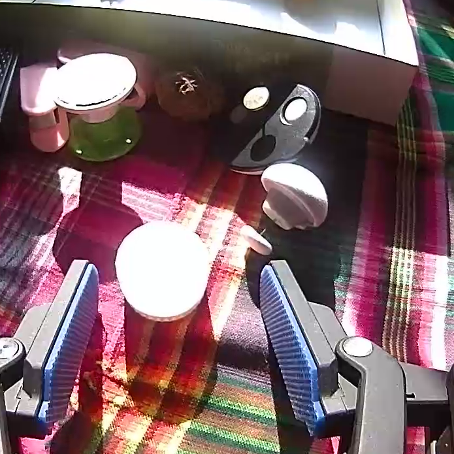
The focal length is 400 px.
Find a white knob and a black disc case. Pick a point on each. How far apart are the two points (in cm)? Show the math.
White knob: pixel (294, 196), depth ≈ 12.3 cm
Black disc case: pixel (273, 129), depth ≈ 14.5 cm
Offset in the image plane ≈ 2.3 cm
Depth offset = 14.5 − 12.3 = 2.2 cm
Straight-line distance = √(offset in the image plane² + depth offset²) = √(2.3² + 2.2²) = 3.2 cm
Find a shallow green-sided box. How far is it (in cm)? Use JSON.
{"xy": [152, 28], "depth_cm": 17.3}
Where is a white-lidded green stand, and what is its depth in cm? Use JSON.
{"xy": [97, 107], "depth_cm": 14.0}
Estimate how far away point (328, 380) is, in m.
0.069
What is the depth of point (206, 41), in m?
0.169
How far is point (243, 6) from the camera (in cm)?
23.8
